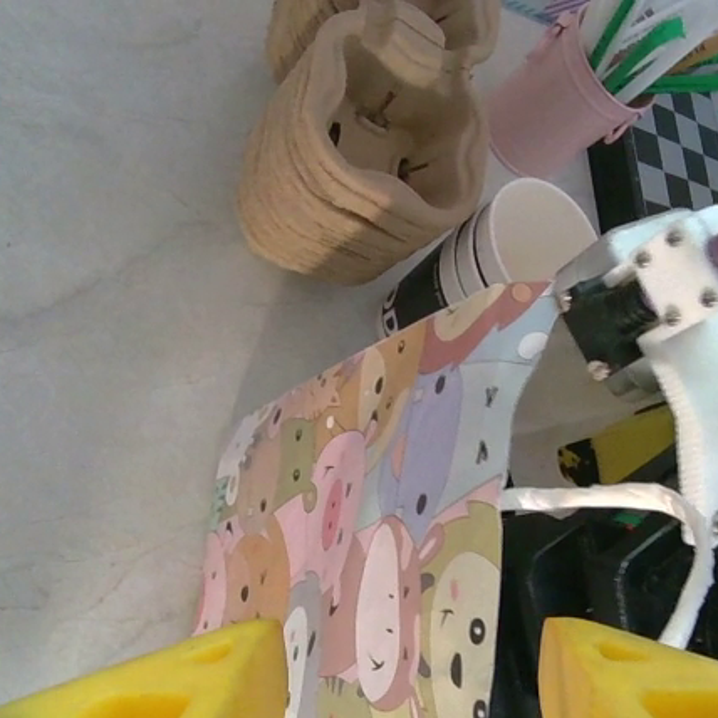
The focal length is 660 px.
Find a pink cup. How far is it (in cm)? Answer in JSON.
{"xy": [549, 109], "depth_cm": 52.7}
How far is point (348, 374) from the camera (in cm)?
26.2
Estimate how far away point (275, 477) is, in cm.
29.4
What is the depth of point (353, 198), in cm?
32.2
